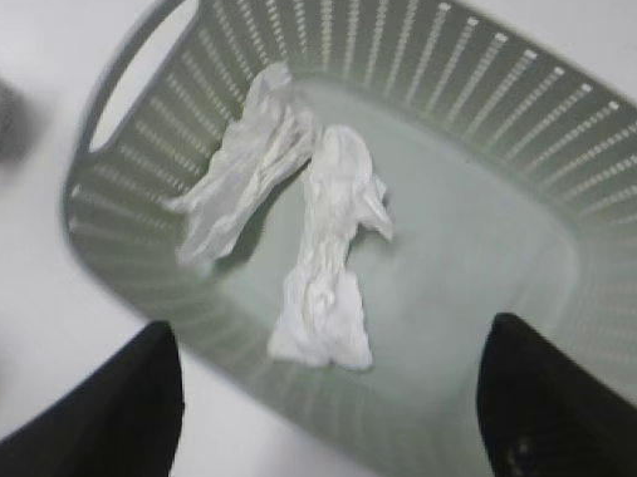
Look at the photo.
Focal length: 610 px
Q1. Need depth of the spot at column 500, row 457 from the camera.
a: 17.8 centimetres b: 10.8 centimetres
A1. b

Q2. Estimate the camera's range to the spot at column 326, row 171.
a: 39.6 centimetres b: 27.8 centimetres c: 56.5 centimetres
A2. b

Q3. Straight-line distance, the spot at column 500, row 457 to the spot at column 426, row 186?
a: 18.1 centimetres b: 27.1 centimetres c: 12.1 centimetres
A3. a

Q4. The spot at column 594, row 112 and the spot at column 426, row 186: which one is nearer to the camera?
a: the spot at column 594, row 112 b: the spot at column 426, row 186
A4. a

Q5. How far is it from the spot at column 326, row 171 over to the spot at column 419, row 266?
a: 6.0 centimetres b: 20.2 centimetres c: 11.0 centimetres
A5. a

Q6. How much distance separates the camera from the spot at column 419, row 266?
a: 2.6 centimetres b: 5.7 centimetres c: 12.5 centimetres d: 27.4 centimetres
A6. d

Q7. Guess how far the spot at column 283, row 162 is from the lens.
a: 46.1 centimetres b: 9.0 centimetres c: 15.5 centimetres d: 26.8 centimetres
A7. d

